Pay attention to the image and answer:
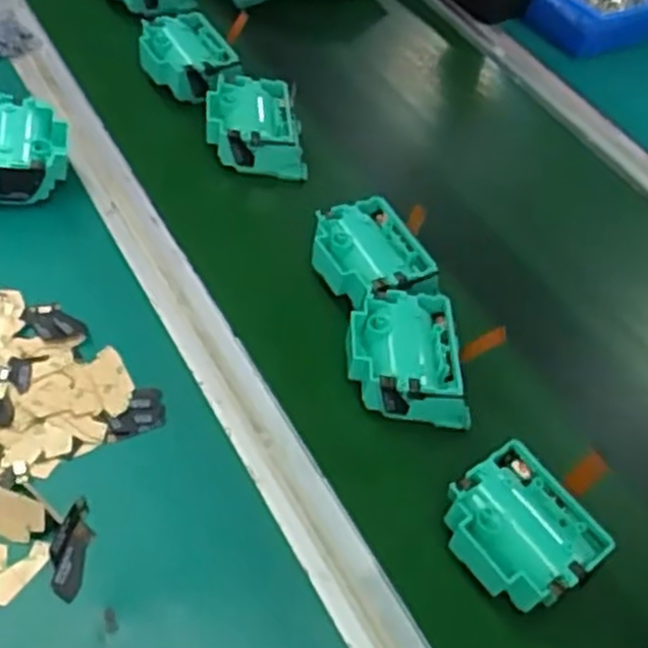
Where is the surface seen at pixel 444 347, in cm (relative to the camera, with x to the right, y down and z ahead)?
(7.4, 1.5, 49.2)

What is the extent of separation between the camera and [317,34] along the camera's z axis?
0.76 meters

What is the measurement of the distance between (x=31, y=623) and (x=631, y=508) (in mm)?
345

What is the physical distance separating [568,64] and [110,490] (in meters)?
0.68

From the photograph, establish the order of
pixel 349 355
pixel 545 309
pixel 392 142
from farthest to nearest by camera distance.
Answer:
1. pixel 392 142
2. pixel 545 309
3. pixel 349 355

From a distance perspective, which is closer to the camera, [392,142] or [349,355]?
[349,355]

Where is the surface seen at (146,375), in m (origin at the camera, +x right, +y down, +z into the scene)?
(-0.104, 0.030, 0.466)

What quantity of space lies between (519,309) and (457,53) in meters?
0.35

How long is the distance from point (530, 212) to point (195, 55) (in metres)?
0.31

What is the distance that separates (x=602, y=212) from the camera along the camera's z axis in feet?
2.29

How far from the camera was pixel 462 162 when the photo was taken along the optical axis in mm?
705

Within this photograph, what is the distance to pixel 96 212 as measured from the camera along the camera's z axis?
54.1 centimetres

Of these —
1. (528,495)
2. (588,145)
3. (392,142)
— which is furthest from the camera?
(588,145)

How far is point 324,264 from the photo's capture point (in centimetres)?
52.8

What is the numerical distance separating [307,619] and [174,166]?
371 millimetres

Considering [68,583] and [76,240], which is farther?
[76,240]

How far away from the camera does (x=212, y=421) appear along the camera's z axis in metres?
0.46

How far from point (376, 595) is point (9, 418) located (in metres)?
0.21

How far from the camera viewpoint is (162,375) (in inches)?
18.38

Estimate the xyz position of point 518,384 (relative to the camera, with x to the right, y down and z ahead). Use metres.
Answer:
(0.129, 0.040, 0.535)

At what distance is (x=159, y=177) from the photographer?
625 millimetres

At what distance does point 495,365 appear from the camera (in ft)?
1.77

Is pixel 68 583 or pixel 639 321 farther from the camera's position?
pixel 639 321
